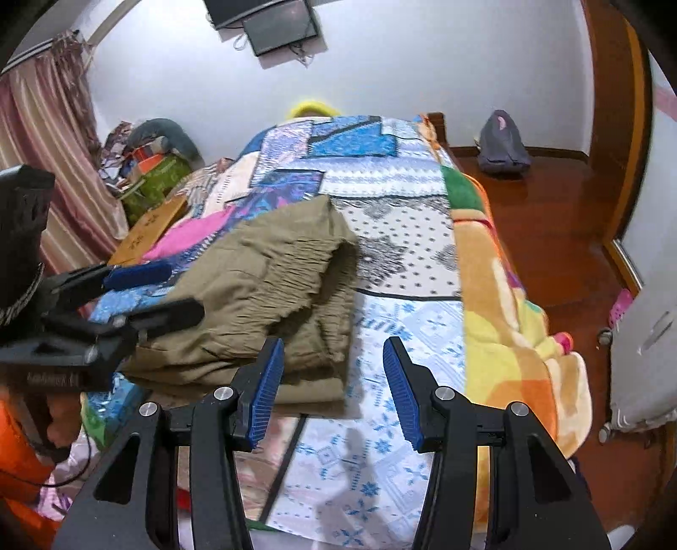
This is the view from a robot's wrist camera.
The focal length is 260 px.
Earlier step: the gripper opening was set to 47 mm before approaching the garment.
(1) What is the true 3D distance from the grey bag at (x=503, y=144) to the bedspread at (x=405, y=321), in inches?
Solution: Roughly 58.1 in.
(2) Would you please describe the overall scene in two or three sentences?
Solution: The photo shows a bedroom with pale walls and a reddish-brown floor, seen from behind a black gripper. A bed with a colourful patchwork cover fills the middle, with a folded khaki garment lying on it. Various belongings are piled up at the far left, and some bags stand on the floor to the right.
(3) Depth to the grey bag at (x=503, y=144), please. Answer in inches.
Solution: 43.2 in, roughly.
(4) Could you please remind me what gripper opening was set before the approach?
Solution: It was 47 mm.
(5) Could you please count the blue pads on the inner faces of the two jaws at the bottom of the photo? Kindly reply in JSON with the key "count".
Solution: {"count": 2}
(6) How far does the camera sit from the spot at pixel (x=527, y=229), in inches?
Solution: I'd estimate 37.3 in.
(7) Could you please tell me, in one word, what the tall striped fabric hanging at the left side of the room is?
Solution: Curtain
